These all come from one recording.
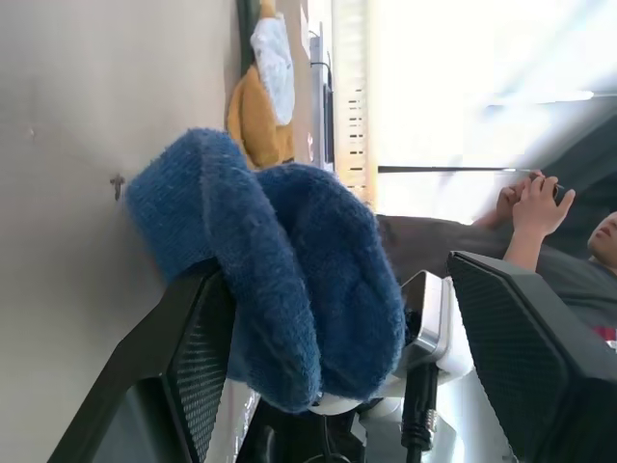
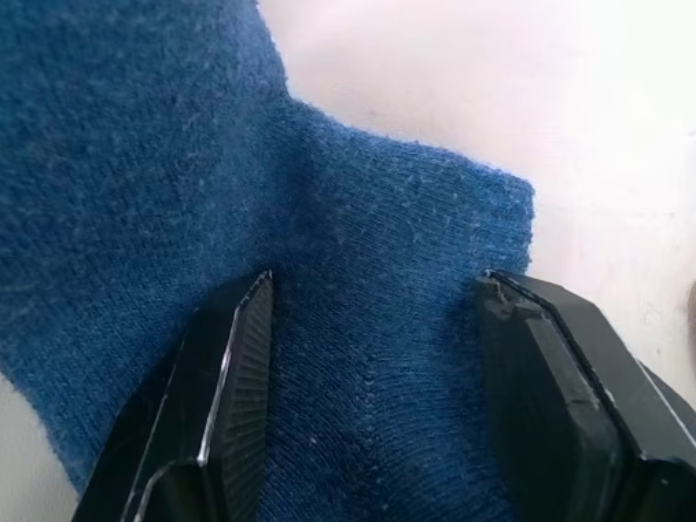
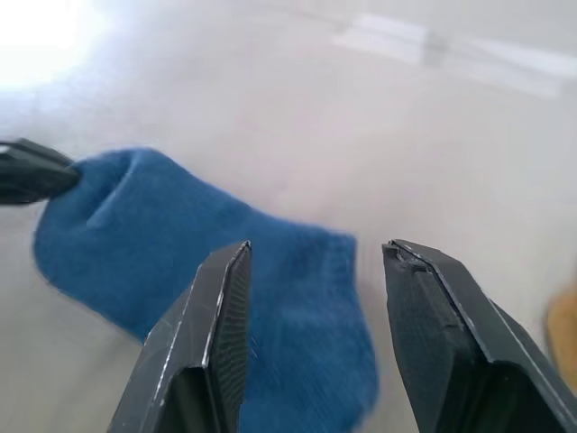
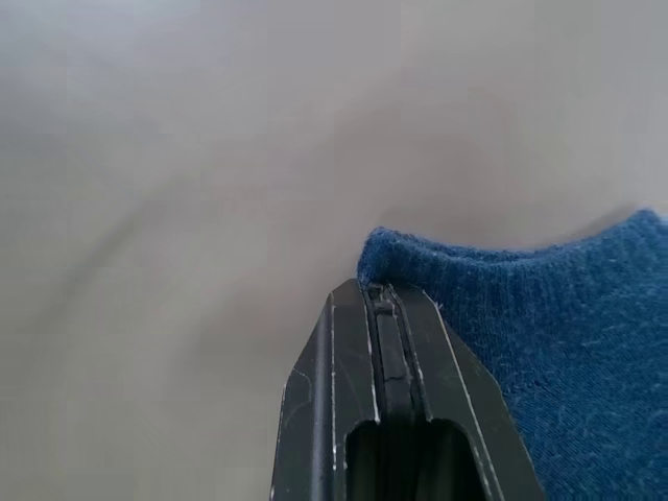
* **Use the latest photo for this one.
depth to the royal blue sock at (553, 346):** 94 millimeters.
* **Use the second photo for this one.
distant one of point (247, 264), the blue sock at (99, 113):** Point (247, 264).
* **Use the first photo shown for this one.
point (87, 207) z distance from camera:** 104 millimeters.
